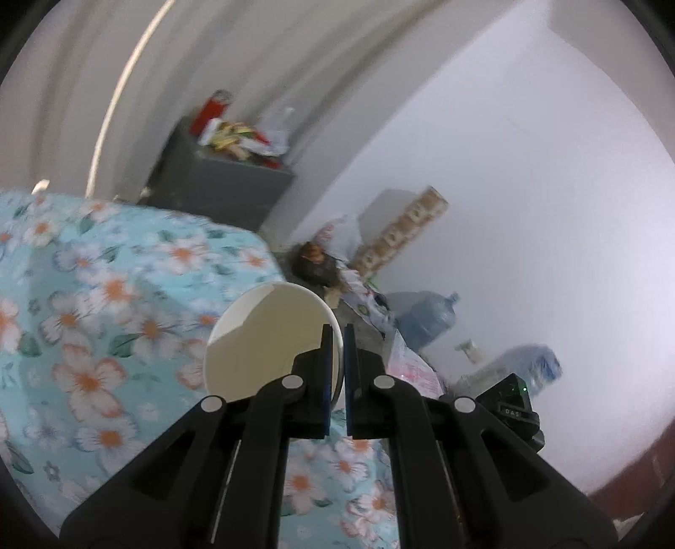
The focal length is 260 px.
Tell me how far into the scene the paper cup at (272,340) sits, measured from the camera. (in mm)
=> 128 mm
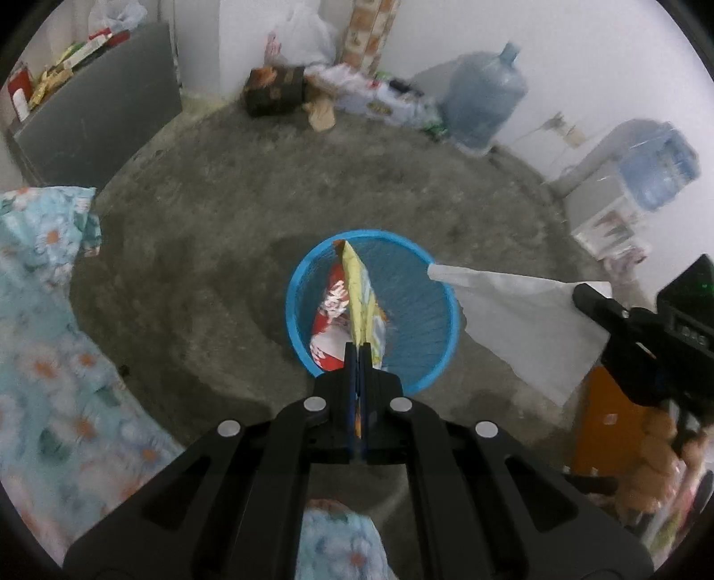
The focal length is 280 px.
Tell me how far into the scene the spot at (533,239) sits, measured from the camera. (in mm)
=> 839 mm
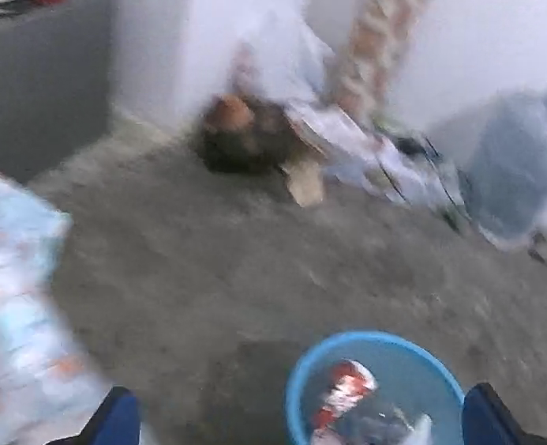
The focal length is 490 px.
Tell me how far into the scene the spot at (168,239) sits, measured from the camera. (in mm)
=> 1010 mm
